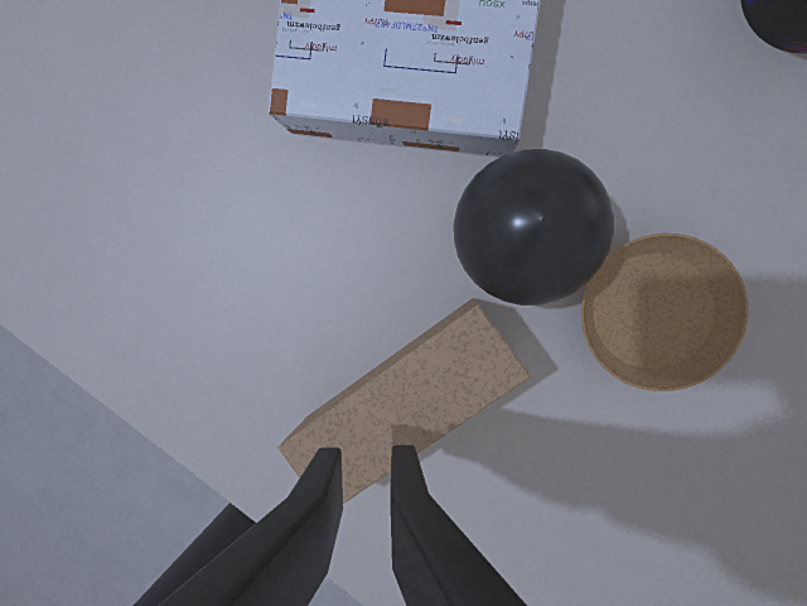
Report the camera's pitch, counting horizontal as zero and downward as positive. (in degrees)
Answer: 83 degrees
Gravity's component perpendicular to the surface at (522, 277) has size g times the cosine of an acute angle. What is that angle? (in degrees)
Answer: 40 degrees
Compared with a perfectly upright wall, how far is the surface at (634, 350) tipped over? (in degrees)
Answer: 90 degrees
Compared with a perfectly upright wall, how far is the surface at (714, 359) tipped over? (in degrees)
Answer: 34 degrees
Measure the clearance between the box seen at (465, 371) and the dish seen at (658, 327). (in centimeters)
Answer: 3 cm
